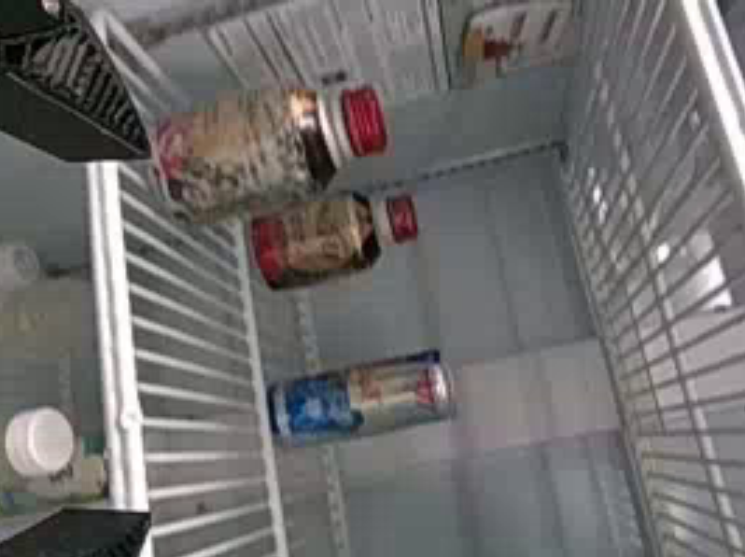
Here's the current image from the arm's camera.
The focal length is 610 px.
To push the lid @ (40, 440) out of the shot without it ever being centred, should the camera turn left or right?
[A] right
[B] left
A
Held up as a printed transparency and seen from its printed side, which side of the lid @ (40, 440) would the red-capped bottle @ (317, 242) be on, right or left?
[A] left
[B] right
B
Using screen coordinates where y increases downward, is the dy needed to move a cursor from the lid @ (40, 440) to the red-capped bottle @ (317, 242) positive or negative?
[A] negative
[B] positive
A
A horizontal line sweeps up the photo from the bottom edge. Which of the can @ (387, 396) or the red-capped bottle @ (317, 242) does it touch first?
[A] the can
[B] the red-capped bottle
A
